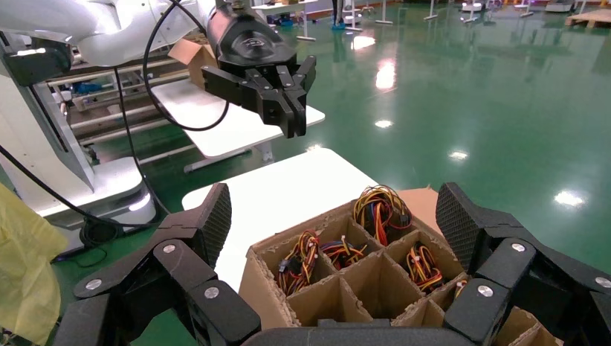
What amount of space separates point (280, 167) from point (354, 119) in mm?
1847

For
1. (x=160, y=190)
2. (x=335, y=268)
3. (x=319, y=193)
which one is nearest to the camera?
(x=335, y=268)

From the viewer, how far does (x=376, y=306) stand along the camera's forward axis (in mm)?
516

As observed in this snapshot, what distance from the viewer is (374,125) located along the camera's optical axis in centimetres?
275.4

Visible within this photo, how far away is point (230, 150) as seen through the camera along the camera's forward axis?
4.475 feet

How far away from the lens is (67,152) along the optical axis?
1.635 metres

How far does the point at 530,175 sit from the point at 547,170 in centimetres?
14.5

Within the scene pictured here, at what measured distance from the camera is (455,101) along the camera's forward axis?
3.021 m

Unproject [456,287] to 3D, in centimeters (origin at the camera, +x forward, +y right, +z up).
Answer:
(42.7, 20.2, -15.3)

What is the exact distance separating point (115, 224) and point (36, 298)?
542 millimetres

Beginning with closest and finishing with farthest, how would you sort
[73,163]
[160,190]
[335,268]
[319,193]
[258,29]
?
[258,29] < [335,268] < [319,193] < [73,163] < [160,190]

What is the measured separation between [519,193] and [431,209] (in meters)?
1.674

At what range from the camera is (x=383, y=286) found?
491mm

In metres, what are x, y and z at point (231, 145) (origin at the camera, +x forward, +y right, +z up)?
(1.407, -0.319, 0.118)

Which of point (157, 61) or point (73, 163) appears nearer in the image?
point (73, 163)

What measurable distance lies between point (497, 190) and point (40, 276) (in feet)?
7.569

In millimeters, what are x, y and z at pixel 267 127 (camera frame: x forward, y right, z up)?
(1512, -174, 210)

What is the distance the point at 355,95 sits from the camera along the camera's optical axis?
130.62 inches

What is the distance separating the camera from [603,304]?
7.8 cm

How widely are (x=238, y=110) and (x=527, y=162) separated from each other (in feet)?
6.247

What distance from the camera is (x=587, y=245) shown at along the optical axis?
152.4 cm

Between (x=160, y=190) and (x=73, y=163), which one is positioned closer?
(x=73, y=163)

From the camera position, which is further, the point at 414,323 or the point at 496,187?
the point at 496,187
